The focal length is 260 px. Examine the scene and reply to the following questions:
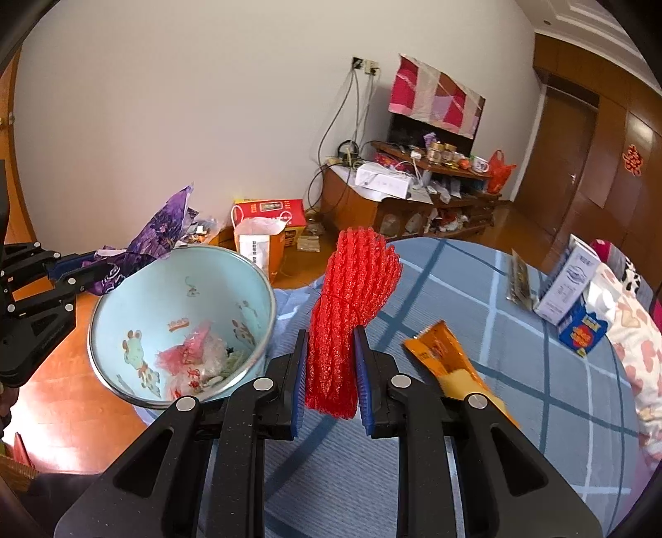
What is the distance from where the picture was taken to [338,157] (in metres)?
1.374

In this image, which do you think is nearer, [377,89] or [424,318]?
[424,318]

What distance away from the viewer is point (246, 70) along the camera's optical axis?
34.33 inches

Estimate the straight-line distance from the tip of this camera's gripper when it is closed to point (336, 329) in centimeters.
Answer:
1.7

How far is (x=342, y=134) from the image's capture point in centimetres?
132.1

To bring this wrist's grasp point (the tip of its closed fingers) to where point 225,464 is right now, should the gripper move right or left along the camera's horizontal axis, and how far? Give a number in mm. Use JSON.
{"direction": "left", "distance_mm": 25}

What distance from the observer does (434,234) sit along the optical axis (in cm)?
152.1

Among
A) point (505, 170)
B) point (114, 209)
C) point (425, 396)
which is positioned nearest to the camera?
point (425, 396)

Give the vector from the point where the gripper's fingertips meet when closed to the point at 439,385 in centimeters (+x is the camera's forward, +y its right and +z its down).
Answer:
(6.6, 9.8, 6.4)

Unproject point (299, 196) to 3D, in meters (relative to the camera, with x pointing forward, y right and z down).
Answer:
(1.452, -0.162, -0.440)

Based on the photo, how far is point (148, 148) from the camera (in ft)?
2.852

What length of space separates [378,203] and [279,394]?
1.126 metres

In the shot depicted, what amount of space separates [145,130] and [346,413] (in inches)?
51.28

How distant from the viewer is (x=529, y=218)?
285.1cm

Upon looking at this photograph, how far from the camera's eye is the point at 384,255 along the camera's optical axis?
0.491 feet

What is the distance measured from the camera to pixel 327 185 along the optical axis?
1405 mm

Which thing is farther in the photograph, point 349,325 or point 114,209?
point 114,209

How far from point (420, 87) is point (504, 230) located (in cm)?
186.1

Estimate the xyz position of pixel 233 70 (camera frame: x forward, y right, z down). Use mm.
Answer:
(844, -431, -926)

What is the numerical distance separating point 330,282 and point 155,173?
1260 mm

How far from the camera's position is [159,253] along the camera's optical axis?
0.663ft

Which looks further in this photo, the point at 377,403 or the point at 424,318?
the point at 424,318

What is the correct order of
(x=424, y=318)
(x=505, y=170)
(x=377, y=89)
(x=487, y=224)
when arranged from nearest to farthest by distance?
1. (x=424, y=318)
2. (x=377, y=89)
3. (x=505, y=170)
4. (x=487, y=224)

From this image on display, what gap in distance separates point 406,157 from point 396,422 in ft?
4.661

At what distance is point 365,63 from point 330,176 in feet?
2.375

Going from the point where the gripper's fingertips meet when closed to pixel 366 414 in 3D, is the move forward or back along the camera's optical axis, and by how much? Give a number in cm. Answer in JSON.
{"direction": "back", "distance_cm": 6.0}

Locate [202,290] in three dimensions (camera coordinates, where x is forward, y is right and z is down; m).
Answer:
(0.349, -0.185, 0.028)
